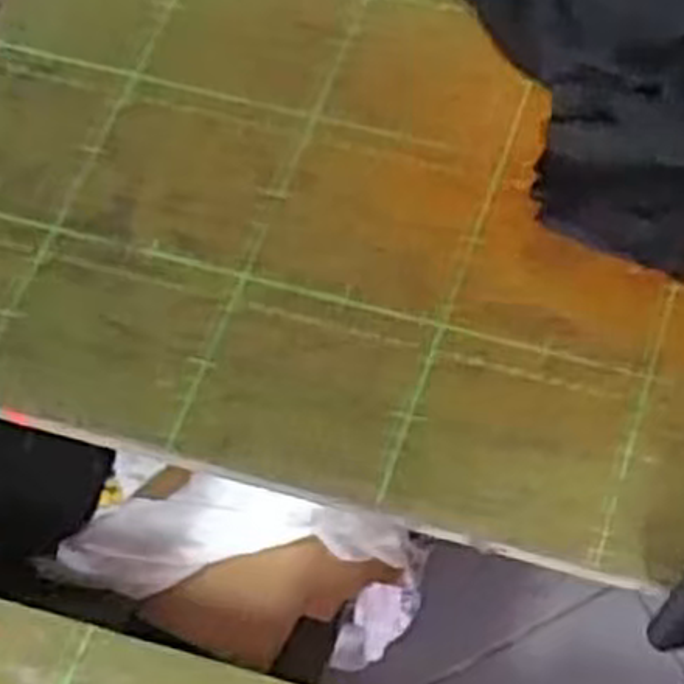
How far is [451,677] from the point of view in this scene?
4.269 feet

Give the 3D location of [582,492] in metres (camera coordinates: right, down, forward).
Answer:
(0.108, 0.067, 0.511)

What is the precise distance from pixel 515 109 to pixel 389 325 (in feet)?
0.459

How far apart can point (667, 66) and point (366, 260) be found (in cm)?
18.2

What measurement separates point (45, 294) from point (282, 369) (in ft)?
0.408

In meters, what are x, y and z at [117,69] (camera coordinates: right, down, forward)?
(-0.115, -0.140, 0.662)

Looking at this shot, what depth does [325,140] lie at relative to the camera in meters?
0.621

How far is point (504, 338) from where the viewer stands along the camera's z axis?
551mm

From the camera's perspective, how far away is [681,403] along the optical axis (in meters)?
0.518

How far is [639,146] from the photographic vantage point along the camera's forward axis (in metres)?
0.569

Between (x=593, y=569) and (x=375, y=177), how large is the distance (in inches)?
9.03

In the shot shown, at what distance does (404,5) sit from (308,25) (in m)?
0.053

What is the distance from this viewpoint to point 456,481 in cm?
52.0

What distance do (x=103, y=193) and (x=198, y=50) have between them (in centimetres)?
10.0

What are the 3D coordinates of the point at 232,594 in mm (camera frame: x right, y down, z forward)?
(-107, 251, 1153)

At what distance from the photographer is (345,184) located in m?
0.603

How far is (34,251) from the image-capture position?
60.9cm

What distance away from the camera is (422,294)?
0.567 m
